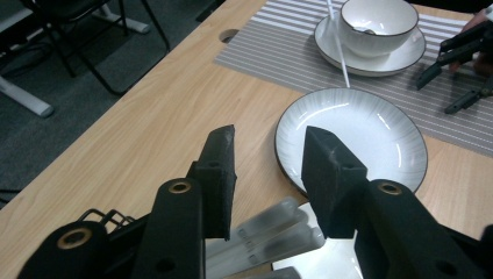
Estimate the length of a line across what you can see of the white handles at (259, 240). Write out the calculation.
Real size: about 2.0 cm
Edges: (253, 218), (266, 262)
Size in the image = sqrt((266 - 253)^2 + (262 - 218)^2) = 46 px
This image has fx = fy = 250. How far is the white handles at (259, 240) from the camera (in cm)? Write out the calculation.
Depth = focal length * real size / size in the image = 250 * 2.0 / 46 = 10.9 cm
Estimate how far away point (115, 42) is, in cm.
157.4
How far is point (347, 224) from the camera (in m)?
0.079
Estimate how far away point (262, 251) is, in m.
0.112
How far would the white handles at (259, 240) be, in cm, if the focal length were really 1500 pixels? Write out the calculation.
Depth = focal length * real size / size in the image = 1500 * 2.0 / 46 = 65.2 cm
